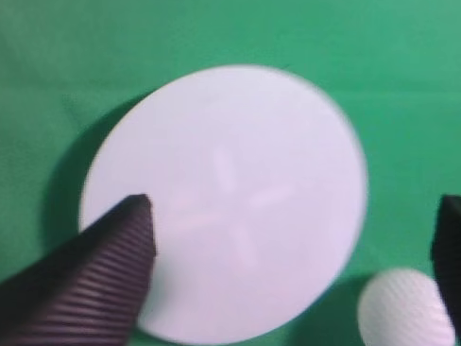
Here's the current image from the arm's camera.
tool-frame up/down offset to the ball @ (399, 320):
down by 0.085 m
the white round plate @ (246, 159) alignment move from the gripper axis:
left by 0.022 m and down by 0.020 m
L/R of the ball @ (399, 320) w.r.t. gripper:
right
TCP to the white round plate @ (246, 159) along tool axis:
0.078 m
